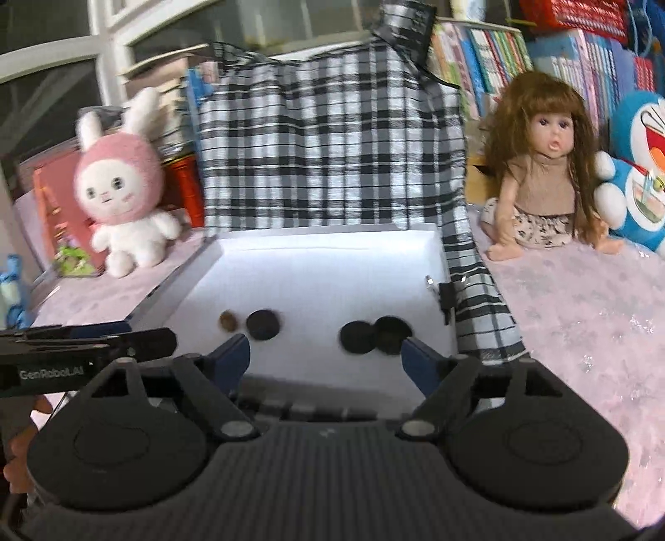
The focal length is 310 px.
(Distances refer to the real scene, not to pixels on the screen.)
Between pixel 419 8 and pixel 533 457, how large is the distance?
456mm

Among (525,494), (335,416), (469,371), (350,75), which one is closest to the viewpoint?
(525,494)

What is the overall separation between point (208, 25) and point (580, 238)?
957 millimetres

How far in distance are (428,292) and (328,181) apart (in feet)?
0.711

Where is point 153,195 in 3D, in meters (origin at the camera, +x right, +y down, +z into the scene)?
(-0.283, -0.112, 0.434)

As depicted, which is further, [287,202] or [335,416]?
[287,202]

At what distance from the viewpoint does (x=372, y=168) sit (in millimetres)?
405

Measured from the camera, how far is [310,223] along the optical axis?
1.417 feet

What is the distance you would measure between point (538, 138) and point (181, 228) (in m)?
0.556

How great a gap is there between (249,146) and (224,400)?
0.432 meters

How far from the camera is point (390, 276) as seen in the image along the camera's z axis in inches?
13.02

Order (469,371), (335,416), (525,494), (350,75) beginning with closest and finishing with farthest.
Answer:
1. (525,494)
2. (469,371)
3. (335,416)
4. (350,75)

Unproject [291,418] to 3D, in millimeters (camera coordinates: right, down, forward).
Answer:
(-27, 110, 204)

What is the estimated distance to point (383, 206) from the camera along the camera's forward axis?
1.358ft

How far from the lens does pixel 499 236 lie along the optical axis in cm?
33.3

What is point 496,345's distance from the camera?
22.5cm

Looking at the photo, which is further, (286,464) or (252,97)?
(252,97)

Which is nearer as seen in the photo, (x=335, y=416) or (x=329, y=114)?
(x=335, y=416)

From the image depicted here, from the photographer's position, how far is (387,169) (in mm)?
403

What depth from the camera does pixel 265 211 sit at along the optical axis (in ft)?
1.490

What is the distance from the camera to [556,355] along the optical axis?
0.204 meters

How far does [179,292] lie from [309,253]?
173 millimetres

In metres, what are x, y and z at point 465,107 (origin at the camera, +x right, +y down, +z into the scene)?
(0.220, -0.254, 0.419)
